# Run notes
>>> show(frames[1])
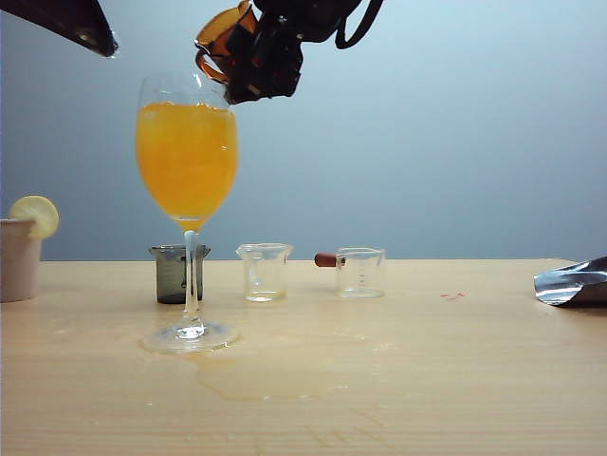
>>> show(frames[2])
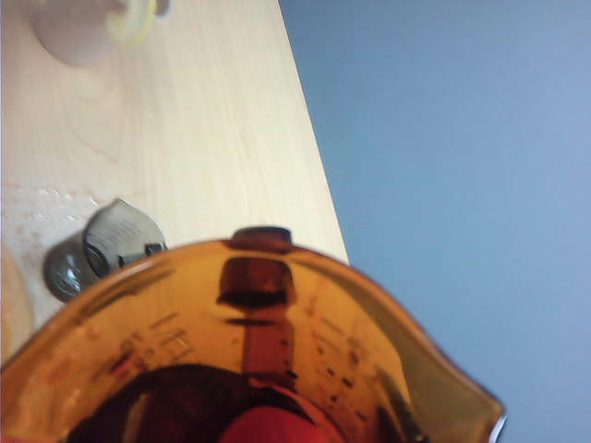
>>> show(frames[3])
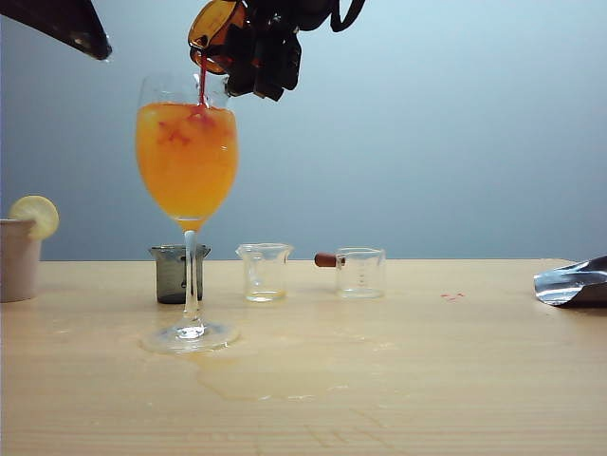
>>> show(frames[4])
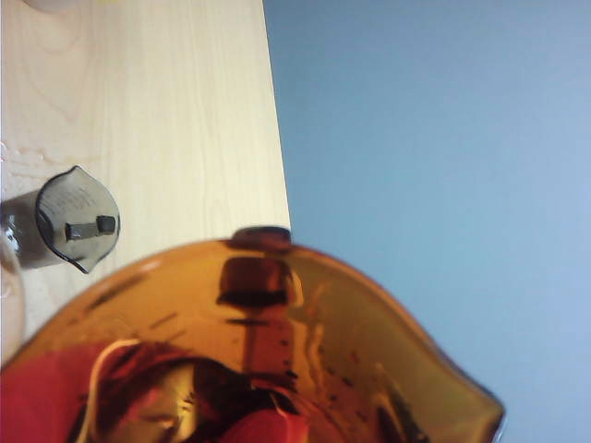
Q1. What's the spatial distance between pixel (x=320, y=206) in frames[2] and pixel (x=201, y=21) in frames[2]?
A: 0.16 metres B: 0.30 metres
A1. B

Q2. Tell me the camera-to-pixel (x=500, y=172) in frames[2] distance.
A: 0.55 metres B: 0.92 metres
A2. A

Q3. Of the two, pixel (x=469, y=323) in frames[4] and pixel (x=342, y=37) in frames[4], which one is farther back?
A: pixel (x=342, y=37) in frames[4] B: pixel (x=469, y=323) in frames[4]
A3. A

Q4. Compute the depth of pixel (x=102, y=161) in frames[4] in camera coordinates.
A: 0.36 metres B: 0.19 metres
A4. A

